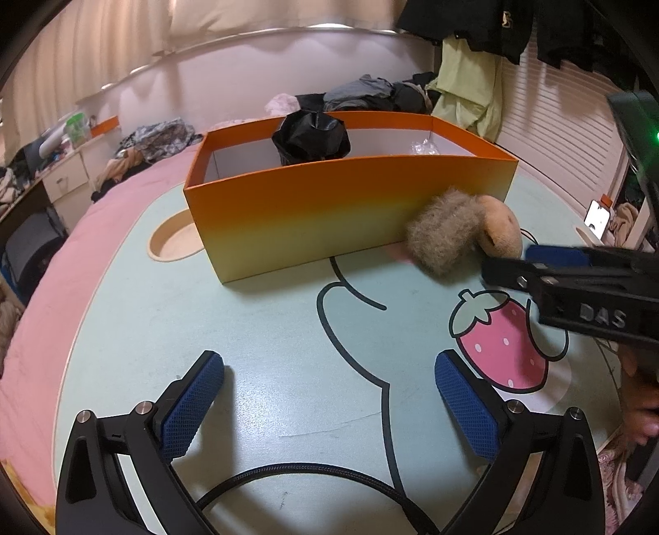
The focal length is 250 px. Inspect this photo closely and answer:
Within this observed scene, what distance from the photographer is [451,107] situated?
32.02 inches

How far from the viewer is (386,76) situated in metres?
1.024

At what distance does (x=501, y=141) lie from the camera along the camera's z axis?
2.500 feet

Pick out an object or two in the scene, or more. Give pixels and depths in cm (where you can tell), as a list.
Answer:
- orange box (330, 210): 13.3 cm
- furry grey-brown plush (443, 235): 13.2 cm
- black crumpled bag (311, 138): 13.7 cm
- tan plush (501, 226): 13.5 cm
- pale green tabletop (268, 350): 11.8 cm
- black cable (296, 468)

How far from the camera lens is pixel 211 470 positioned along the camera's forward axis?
0.075 m

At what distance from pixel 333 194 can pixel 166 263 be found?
0.438 ft

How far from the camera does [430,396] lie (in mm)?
100

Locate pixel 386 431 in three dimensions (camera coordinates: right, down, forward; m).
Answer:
(0.024, 0.063, 0.090)

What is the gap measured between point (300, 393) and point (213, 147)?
207 mm

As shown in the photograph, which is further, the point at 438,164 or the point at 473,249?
the point at 473,249

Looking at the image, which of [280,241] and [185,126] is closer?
[280,241]

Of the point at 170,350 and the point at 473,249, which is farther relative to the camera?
the point at 473,249

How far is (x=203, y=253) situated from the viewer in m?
0.169

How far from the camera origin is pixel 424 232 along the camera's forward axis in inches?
5.45

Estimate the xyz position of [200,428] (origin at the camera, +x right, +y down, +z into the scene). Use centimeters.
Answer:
(-5.7, 6.6, 8.8)

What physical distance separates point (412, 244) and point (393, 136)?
0.158 metres

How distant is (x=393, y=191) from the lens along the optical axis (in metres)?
0.136

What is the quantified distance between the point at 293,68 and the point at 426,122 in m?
1.190
